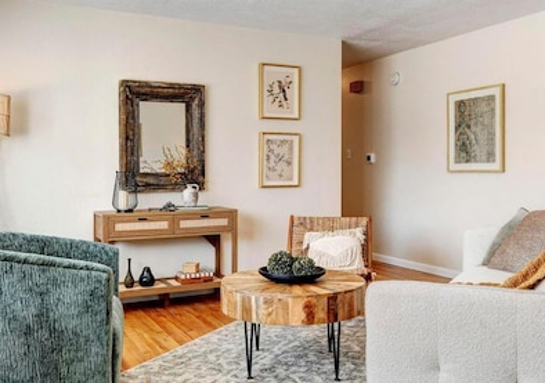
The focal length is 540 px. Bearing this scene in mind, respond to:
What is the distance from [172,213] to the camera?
4182mm

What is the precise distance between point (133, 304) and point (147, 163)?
116 cm

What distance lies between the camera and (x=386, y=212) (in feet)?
20.8

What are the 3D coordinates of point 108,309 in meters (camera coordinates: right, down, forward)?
(-0.67, 0.48, 2.16)

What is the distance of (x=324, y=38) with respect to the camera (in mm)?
5236

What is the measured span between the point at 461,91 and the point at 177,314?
340 cm

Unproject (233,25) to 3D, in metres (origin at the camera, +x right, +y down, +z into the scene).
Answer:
(-0.35, -1.45, 4.77)

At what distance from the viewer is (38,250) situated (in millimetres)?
2701

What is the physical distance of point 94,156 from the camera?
426 centimetres

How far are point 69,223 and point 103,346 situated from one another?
7.40 feet

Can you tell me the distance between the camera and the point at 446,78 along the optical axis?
5.47m

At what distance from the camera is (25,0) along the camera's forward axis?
402 centimetres

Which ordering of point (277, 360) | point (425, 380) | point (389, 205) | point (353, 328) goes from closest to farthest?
point (425, 380) → point (277, 360) → point (353, 328) → point (389, 205)

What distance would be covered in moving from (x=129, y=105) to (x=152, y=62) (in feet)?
1.38

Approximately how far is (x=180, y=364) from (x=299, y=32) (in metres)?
3.31

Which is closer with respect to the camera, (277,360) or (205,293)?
(277,360)

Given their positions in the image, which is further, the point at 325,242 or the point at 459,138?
the point at 459,138

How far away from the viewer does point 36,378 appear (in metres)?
2.04

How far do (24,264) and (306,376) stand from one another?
1493 mm

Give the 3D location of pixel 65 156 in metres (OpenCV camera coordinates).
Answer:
(-1.61, -0.27, 4.16)

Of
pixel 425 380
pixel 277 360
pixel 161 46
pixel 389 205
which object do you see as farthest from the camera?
pixel 389 205

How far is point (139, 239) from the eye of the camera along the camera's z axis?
416cm

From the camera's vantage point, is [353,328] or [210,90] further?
[210,90]
